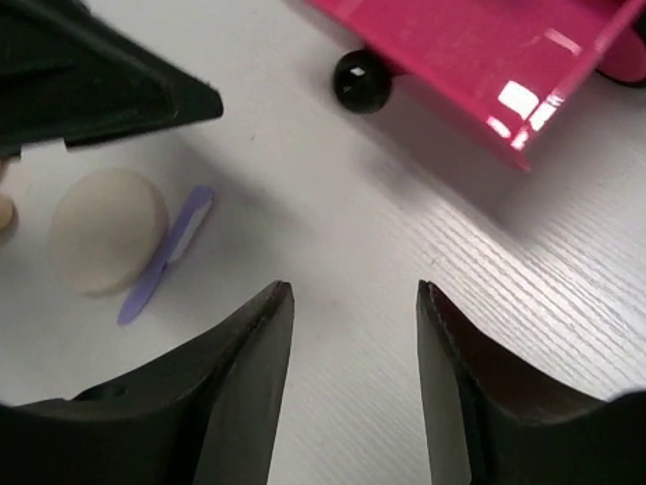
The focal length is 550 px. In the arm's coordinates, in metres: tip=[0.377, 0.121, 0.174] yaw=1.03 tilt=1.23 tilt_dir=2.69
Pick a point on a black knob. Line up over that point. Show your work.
Black knob: at (363, 78)
Where the gripper would land: (439, 358)
Error right in the picture ≈ -0.018 m
Error up in the picture ≈ 0.117 m
Picture right, in the arm's axes = (cos(yaw), sin(yaw)) = (cos(1.03), sin(1.03)) = (0.515, 0.857)
Picture up, in the arm's axes = (-sin(yaw), cos(yaw)) = (-0.857, 0.515)
Move = error right × picture right + error up × picture up = -0.018 × (0.515, 0.857) + 0.117 × (-0.857, 0.515) = (-0.110, 0.045) m
Goal = tip + move = (0.377, 0.121) + (-0.110, 0.045) = (0.267, 0.166) m
Distance to move = √((-0.110)² + 0.045²) = 0.119 m
Lined up already (within 0.02 m)? 0.119 ≥ 0.02, so no
